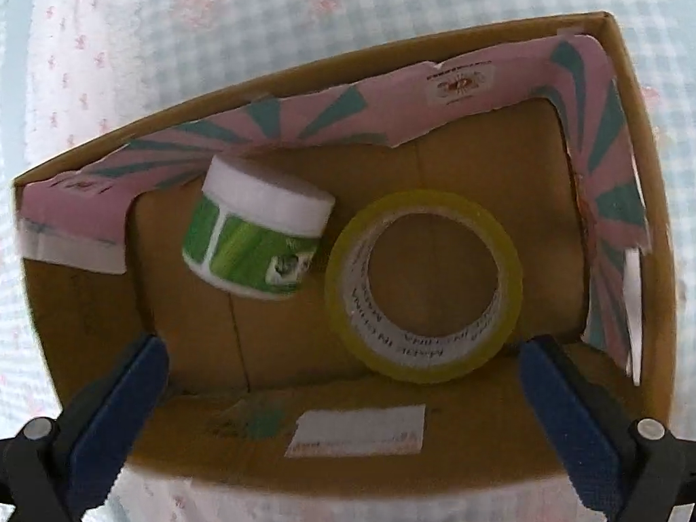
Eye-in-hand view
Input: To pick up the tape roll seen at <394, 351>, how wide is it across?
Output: A gripper closing on the tape roll seen at <394, 351> needs an opening of about 9.3cm.
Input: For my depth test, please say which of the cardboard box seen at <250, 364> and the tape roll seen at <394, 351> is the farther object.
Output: Ranking the cardboard box seen at <250, 364> and the tape roll seen at <394, 351> by depth, the farther comes out as the cardboard box.
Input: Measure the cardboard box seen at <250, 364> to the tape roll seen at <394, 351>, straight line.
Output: The segment joining the cardboard box seen at <250, 364> and the tape roll seen at <394, 351> has a length of 9.8cm.
